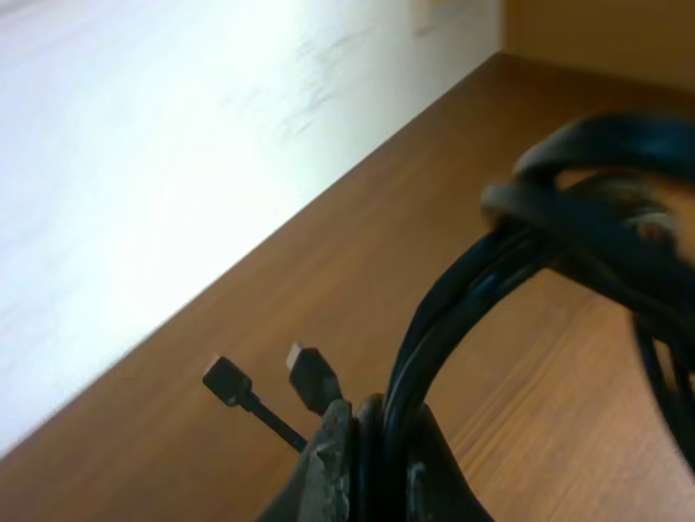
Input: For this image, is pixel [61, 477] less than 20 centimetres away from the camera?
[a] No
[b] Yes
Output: [a]
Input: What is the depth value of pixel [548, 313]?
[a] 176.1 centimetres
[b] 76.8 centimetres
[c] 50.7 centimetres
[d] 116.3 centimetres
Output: [c]
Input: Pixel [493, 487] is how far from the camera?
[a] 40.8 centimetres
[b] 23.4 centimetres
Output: [a]
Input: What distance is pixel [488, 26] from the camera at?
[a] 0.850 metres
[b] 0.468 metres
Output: [a]
